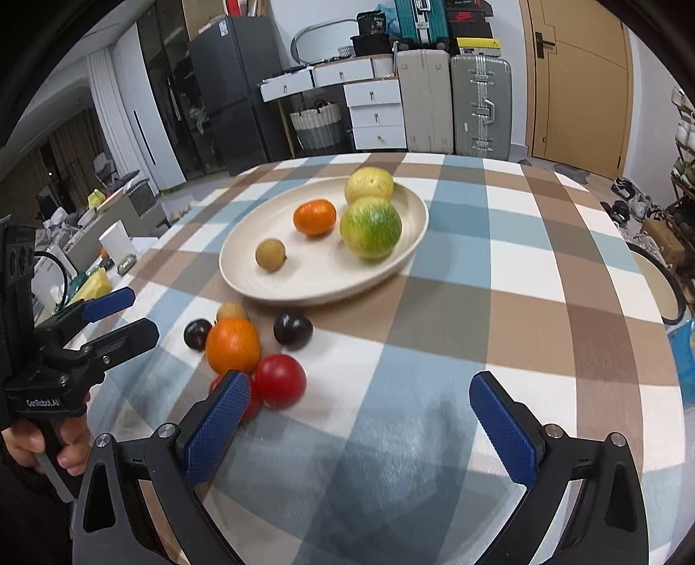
Input: How far into the scene is the cream plate, counting from the camera?
Output: 23.7 centimeters
Input: What does the tan longan measure across?
Output: 2.9 centimeters
Input: What's the camera's distance to the tan longan?
Output: 22.8 centimeters
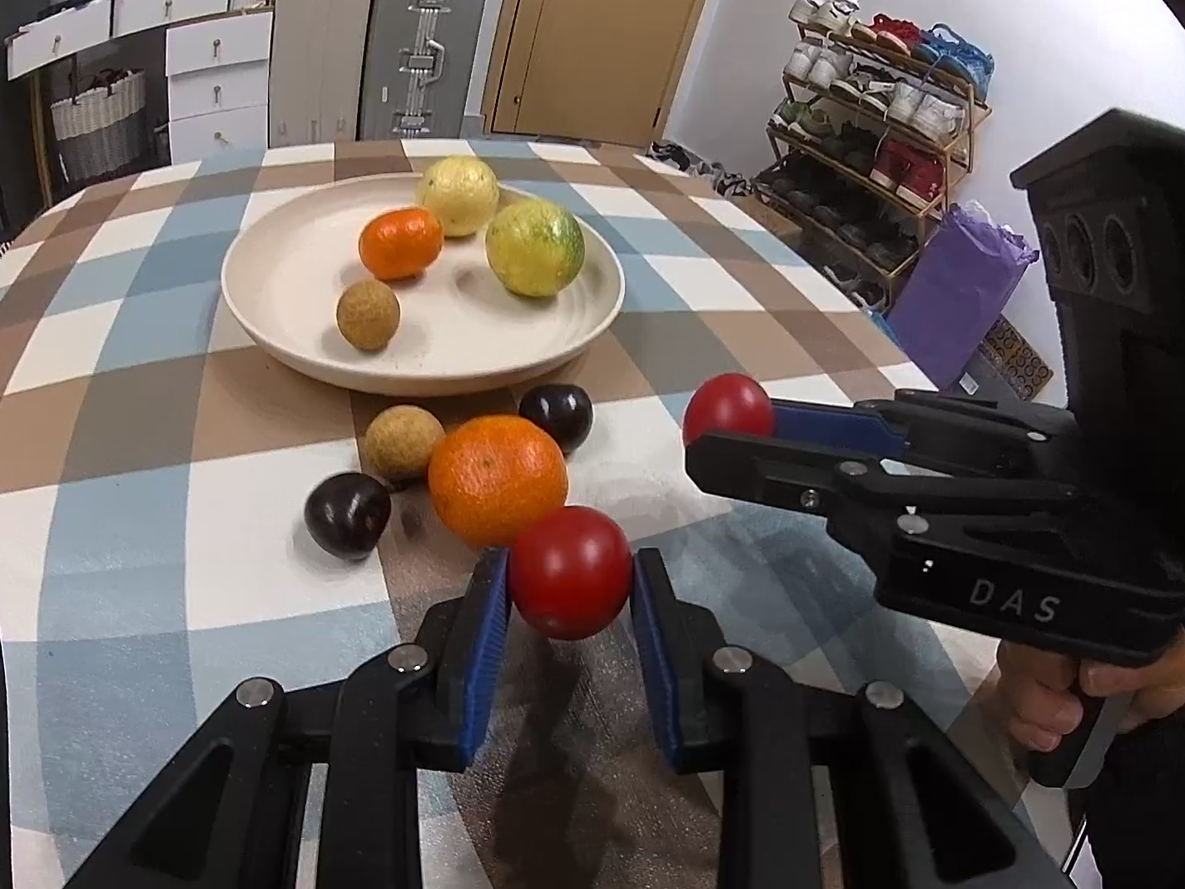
Input: How far into the scene is the red tomato, counting from the camera?
Output: 11.2 centimeters
Input: What does the green-yellow fruit at (535, 249) measure across?
Output: 5.2 centimeters
Input: What's the camera's distance to the green-yellow fruit at (535, 249)?
Output: 24.9 centimeters
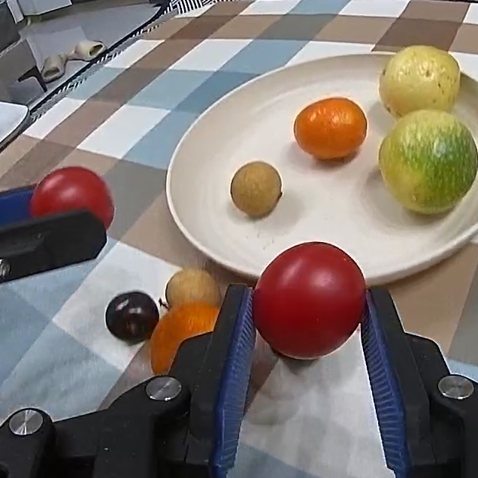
Input: How far into the scene is the yellow-green fruit at (429, 161), counting from the camera?
Output: 20.9 centimeters
Input: What's the camera's distance to the small brown longan?
Output: 24.9 centimeters
